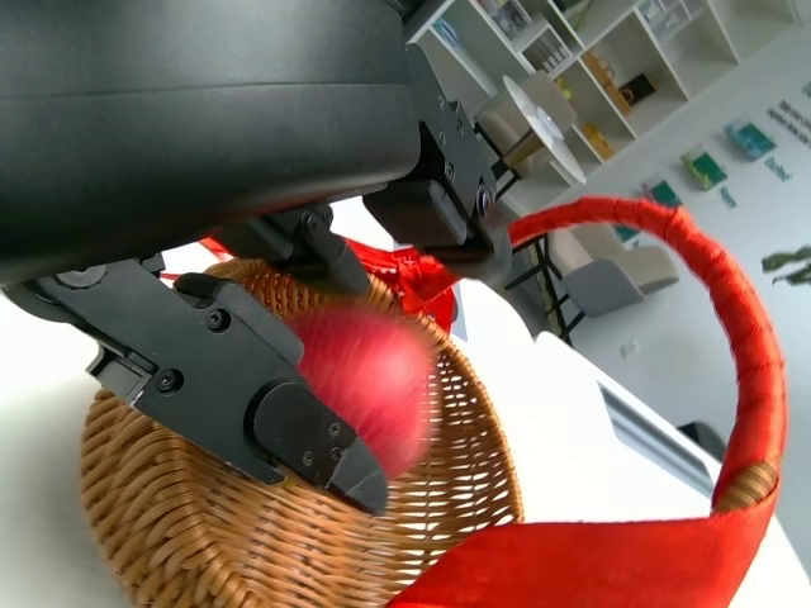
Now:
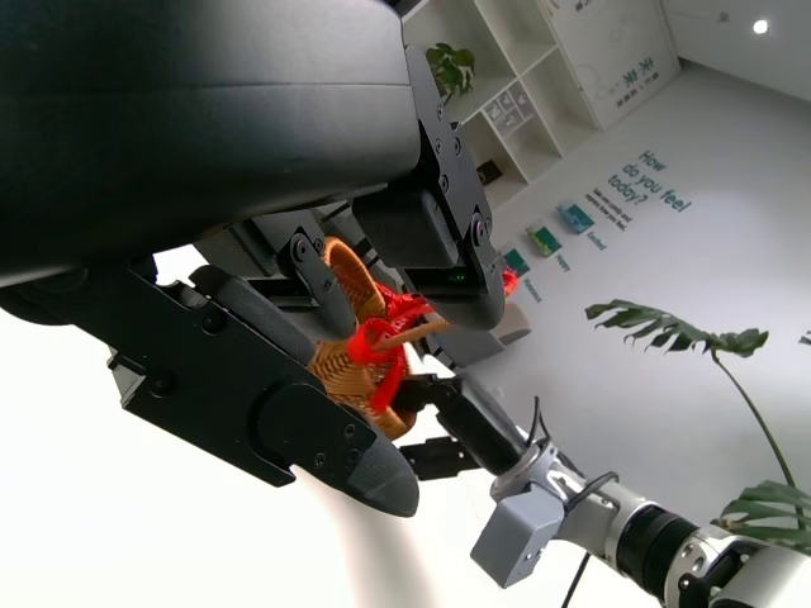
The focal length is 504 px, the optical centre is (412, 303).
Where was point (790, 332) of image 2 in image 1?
out of view
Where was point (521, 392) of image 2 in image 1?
[659, 348]
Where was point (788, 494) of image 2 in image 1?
out of view
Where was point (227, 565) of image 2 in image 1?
out of view
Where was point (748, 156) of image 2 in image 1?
out of view
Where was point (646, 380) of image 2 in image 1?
out of view
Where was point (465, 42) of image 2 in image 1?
out of view
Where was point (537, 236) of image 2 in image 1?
[696, 165]
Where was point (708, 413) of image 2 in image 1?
out of view
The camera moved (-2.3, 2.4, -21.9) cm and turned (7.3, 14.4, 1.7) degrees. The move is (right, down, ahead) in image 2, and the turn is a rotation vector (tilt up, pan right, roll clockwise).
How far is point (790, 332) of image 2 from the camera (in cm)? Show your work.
Match in image 1: out of view, so can't triangulate
Depth ≈ 242.1 cm
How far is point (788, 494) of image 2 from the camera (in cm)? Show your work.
Match in image 1: out of view, so can't triangulate
Depth ≈ 122.2 cm
